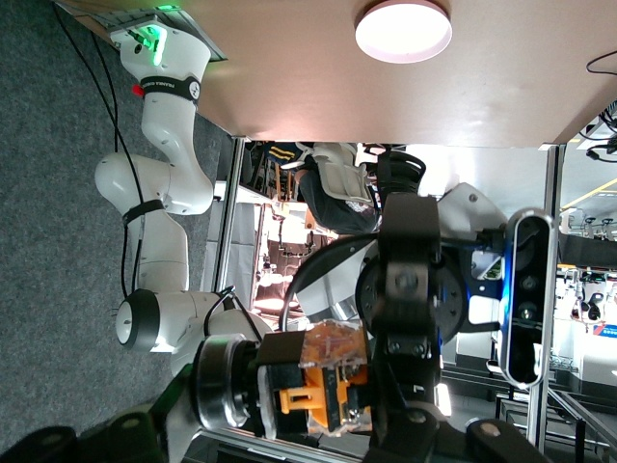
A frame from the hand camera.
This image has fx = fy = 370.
Tell me how far it is between pixel x=50, y=347 and pixel x=299, y=431. [cm] A rough figure will do.
Answer:
98
Tell me how far it is between pixel x=367, y=78 and pixel x=67, y=414. [cm] A rough figure will do.
Answer:
115
Tell me how far it is between pixel x=53, y=367 and pixel x=232, y=133. [cm] A rough figure will do.
Answer:
100
